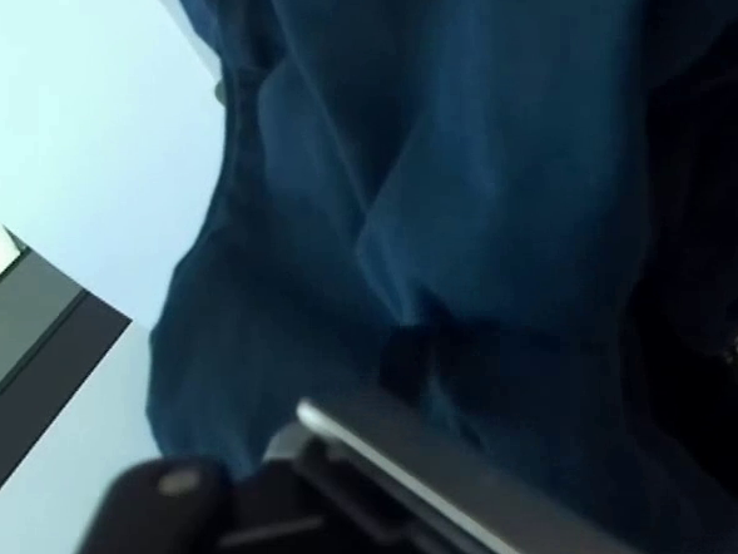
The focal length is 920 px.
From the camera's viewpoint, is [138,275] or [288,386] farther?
[138,275]

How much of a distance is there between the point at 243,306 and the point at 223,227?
0.020m

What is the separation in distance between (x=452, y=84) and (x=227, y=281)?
8.4cm

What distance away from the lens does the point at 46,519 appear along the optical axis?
1.275 metres

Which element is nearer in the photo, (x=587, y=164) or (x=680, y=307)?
(x=587, y=164)

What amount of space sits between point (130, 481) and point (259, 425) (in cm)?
9.6

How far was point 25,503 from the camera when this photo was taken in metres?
1.307

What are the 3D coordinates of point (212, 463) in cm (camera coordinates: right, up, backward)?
(-1.8, -2.2, -11.3)

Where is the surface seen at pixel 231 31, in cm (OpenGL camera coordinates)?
(-3.0, 5.4, -20.8)

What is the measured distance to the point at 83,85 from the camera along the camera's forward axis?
1.995 ft

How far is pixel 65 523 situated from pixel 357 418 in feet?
4.079

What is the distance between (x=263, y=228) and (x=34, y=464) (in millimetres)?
1247

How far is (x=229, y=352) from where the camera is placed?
0.694 feet

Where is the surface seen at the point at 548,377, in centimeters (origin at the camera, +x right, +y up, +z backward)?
(3.0, -1.7, -15.1)

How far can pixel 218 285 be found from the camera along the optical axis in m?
0.216

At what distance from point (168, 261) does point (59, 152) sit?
0.105 m

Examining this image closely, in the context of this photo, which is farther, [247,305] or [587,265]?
[247,305]

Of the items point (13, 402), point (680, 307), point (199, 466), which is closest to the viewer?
point (199, 466)

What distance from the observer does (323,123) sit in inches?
7.22

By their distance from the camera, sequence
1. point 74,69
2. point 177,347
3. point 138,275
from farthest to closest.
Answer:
point 138,275 > point 74,69 > point 177,347

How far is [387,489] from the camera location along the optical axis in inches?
4.21

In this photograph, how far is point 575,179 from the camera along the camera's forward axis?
135 millimetres

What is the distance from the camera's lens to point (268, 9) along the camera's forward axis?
0.656 feet
